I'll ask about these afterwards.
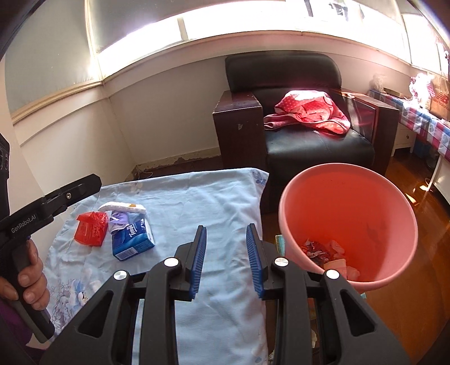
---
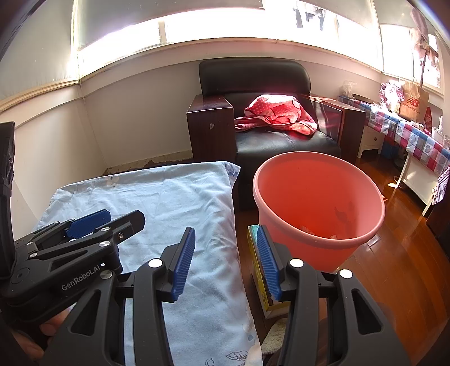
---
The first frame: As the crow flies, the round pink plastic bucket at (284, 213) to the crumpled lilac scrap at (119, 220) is 27.4 cm.
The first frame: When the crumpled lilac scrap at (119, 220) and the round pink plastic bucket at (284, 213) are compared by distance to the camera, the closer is the round pink plastic bucket.
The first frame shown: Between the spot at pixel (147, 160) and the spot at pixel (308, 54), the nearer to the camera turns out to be the spot at pixel (308, 54).
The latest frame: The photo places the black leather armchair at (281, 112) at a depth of 89.2 cm.
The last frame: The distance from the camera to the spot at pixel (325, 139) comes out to 78.5 cm.
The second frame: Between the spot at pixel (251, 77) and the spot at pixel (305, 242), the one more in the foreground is the spot at pixel (305, 242).
